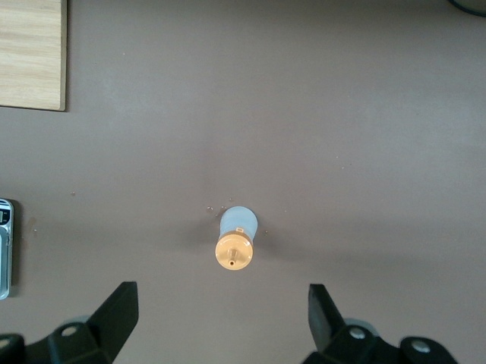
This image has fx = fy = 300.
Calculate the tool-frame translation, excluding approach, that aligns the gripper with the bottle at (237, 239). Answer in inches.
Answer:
Right 0.1 in, then down 1.9 in.
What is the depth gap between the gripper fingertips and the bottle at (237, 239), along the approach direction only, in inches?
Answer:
Approx. 9.6 in.
